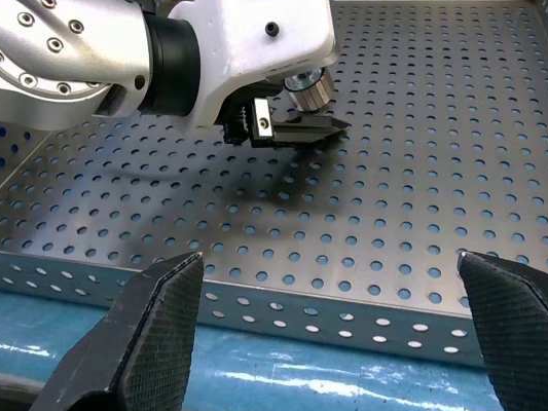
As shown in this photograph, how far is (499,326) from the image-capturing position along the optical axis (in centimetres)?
8.2

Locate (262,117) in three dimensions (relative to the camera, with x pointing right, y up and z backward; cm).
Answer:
(-0.6, 4.8, -22.8)

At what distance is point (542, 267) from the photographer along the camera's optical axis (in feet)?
0.653

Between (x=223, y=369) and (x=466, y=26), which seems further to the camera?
(x=466, y=26)

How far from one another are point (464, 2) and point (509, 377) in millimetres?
438

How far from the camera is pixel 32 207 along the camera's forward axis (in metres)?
0.269

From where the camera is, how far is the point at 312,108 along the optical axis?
0.303m

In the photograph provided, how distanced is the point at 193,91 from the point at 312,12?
0.235ft

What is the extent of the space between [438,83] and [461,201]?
12.7 cm

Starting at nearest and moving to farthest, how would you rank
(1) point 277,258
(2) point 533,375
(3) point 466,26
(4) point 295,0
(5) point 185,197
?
(2) point 533,375 → (4) point 295,0 → (1) point 277,258 → (5) point 185,197 → (3) point 466,26

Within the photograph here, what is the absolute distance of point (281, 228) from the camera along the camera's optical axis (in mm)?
236

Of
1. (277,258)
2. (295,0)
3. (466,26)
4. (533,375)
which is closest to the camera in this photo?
(533,375)

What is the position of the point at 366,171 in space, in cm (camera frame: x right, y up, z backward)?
(5.9, 2.2, -26.0)

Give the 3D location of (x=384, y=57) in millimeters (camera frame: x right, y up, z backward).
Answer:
(95, 128, -354)

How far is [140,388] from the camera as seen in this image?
0.061 metres

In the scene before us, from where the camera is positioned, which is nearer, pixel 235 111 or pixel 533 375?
pixel 533 375

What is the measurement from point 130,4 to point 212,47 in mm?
41

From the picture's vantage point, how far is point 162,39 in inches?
7.63

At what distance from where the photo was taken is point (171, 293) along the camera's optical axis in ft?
0.256

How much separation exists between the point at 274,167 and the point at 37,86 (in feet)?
0.469

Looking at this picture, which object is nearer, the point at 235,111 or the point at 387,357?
the point at 387,357

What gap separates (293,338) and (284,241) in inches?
2.27

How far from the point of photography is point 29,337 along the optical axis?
0.206 m
